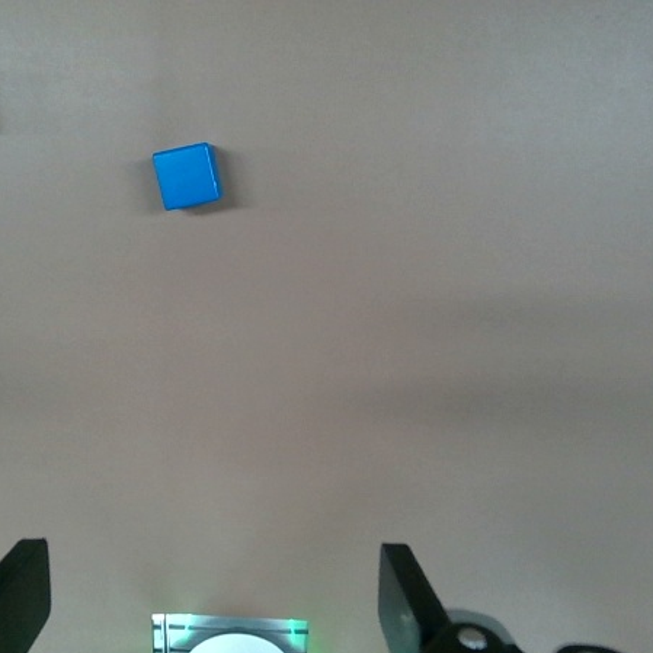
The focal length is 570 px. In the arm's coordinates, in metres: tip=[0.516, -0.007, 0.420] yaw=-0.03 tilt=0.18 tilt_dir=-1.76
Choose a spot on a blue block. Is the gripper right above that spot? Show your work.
Blue block: at (188, 175)
Going straight down, the gripper lands at: (254, 288)
Gap right in the image ≈ -0.055 m
Gap up in the image ≈ 0.109 m
Image right, in the arm's axes = (cos(yaw), sin(yaw)) = (cos(-0.03), sin(-0.03)) = (1.000, -0.030)
Image up, in the arm's axes = (-sin(yaw), cos(yaw)) = (0.030, 1.000)
Move = gap right × image right + gap up × image up = -0.055 × (1.000, -0.030) + 0.109 × (0.030, 1.000) = (-0.052, 0.111) m
Target = tip + move = (0.516, -0.007) + (-0.052, 0.111) = (0.464, 0.104) m
Length of the move = √((-0.052)² + 0.111²) = 0.123 m
Lined up (within 0.02 m)? 0.123 ≥ 0.02, so no
